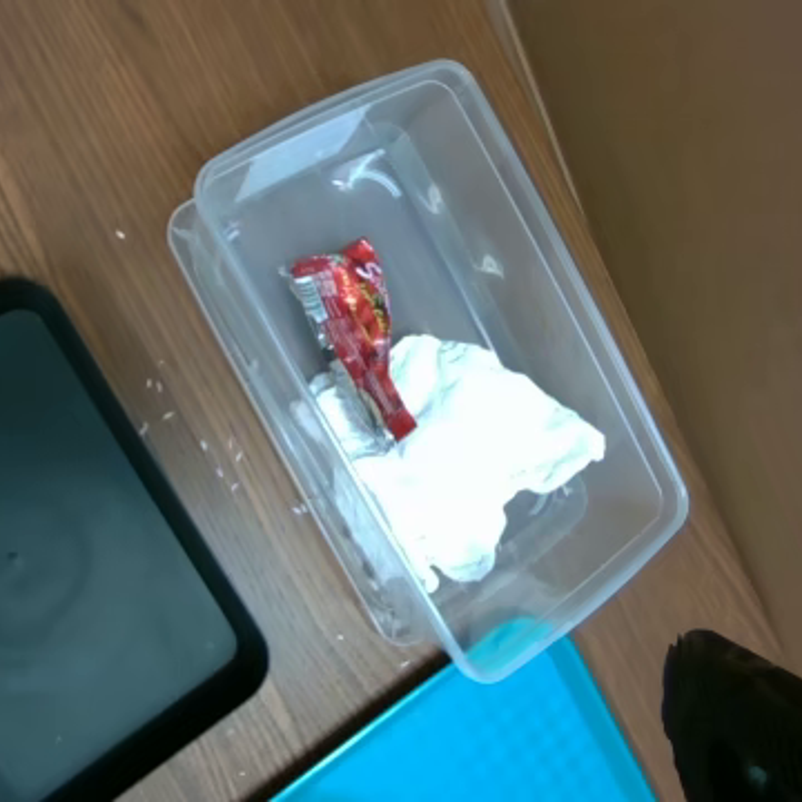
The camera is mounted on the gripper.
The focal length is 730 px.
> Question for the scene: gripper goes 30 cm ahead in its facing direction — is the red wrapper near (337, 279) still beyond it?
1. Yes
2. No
1.
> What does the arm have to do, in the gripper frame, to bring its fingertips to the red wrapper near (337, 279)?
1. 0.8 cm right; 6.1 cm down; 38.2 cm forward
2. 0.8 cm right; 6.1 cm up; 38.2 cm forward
1.
